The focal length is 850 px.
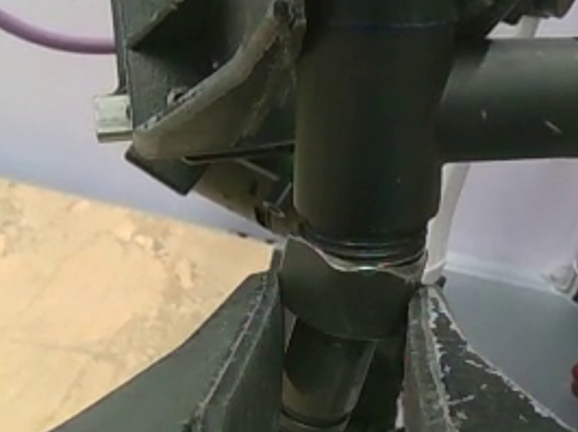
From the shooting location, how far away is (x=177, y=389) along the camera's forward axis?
9.6 centimetres

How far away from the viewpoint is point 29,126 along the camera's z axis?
0.903 meters

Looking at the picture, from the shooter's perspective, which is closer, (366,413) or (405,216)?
(405,216)

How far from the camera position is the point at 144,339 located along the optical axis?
709 millimetres

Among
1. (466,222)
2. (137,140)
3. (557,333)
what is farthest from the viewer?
(466,222)

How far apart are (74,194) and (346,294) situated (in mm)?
831

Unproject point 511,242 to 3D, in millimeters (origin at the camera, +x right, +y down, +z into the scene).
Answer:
(243, 29, 908)

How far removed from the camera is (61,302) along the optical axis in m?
0.725

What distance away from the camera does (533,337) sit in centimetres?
81.4

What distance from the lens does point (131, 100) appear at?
7.05 inches

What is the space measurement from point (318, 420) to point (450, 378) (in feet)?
0.200

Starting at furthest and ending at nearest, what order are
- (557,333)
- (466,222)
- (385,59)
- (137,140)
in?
(466,222)
(557,333)
(137,140)
(385,59)

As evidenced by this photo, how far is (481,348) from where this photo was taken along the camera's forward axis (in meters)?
0.782

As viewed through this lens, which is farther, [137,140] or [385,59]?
[137,140]

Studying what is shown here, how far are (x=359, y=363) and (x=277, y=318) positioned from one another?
0.079 ft

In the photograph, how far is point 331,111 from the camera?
122 mm

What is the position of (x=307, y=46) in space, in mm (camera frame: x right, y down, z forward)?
(3, -25, 123)

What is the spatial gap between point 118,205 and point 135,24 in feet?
2.515

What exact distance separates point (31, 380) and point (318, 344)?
1.777 ft

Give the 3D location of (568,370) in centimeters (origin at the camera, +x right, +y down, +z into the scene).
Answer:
(26.1, 14.4, 77.8)

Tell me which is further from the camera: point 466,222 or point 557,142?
point 466,222

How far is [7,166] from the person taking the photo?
3.031ft

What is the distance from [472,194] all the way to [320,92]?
2.585ft
